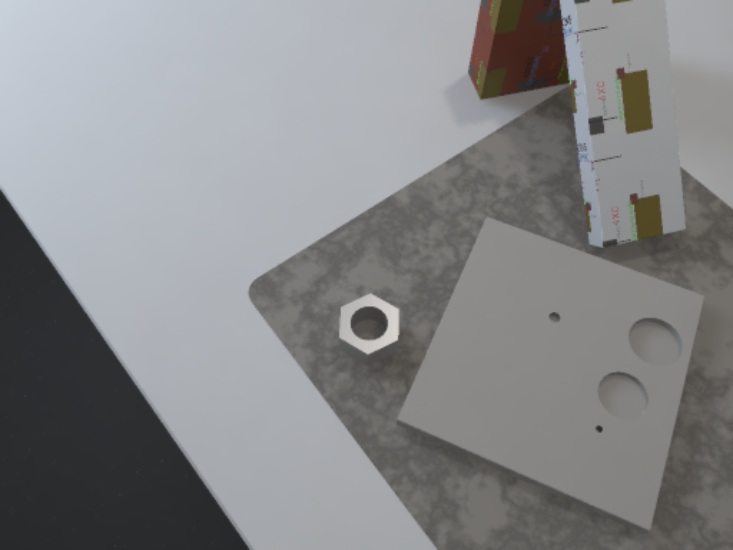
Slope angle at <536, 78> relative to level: 90 degrees
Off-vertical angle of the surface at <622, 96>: 50 degrees
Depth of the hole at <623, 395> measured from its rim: 0.5 cm
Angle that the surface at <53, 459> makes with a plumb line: 90 degrees
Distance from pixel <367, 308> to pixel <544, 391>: 12.7 cm
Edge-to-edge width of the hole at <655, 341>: 3.5 cm
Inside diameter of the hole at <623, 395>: 3.2 cm
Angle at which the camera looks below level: 61 degrees
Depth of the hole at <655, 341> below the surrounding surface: 0.6 cm
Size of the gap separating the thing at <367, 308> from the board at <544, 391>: 1.9 cm
